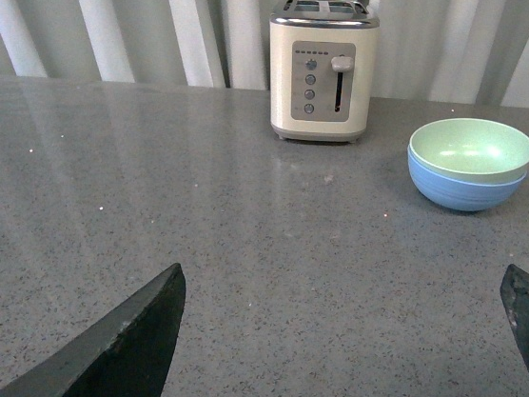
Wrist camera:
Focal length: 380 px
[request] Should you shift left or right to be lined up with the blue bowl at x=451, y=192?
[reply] right
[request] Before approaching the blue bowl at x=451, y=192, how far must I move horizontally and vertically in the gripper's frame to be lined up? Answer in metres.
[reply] 0.153 m right and 0.134 m down
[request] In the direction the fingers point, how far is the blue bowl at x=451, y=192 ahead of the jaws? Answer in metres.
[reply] 0.286 m
